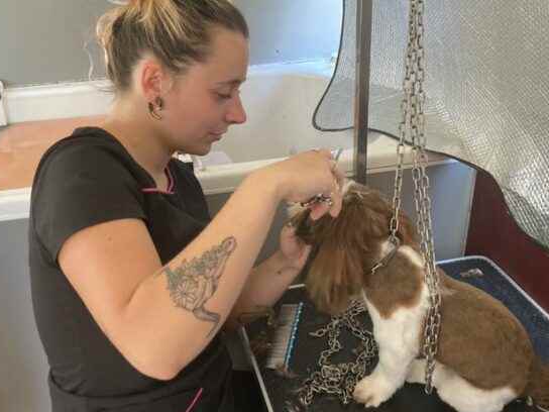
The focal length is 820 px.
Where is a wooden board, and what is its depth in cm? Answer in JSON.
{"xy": [23, 151], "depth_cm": 220.4}
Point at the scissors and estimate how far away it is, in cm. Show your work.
Position in the image: (324, 196)
Edge pixels: (309, 206), (341, 147)
Apparent span = sqrt((341 - 309)**2 + (206 - 147)**2) = 67 px
Physical span ~ 11.1 cm
Depth = focal length * physical span / apparent span = 820 * 11.1 / 67 = 135.9 cm
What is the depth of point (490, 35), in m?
1.660
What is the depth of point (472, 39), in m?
1.718
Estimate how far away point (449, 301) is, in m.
1.468
